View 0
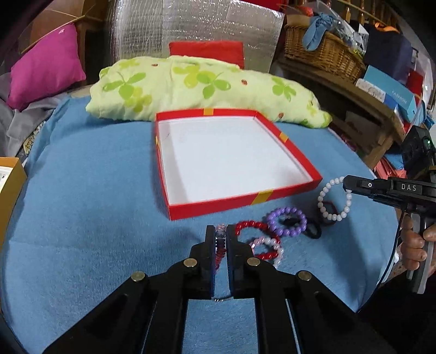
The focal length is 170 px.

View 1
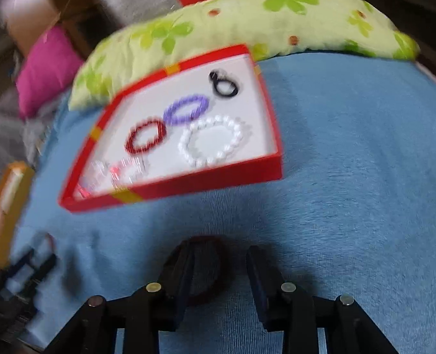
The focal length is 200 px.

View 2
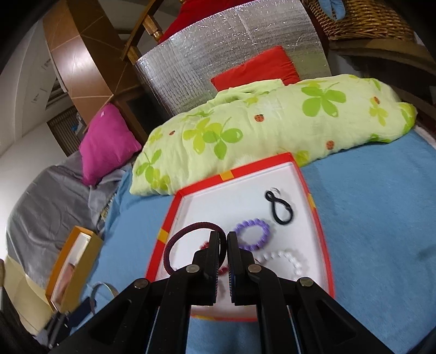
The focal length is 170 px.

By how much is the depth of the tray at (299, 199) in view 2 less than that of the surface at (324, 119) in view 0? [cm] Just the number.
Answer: 28.3
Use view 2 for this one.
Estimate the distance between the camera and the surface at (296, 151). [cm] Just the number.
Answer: 28.9
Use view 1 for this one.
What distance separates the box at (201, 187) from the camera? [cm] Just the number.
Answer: 16.0
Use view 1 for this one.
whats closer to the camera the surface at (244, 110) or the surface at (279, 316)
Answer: surface at (279, 316)
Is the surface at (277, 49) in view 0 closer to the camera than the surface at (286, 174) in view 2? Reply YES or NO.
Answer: NO.
